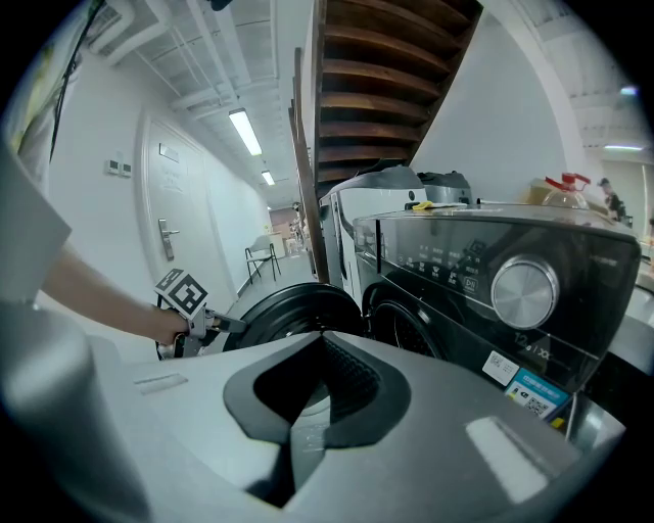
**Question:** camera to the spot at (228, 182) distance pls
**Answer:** 223.7 cm

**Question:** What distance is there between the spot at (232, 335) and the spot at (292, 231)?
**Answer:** 385.3 cm

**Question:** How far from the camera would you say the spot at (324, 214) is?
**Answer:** 105.5 cm

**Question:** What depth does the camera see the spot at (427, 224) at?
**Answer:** 19.3 cm

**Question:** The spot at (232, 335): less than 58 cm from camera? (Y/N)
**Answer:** Y

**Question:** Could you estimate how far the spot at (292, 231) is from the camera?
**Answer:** 398.4 cm

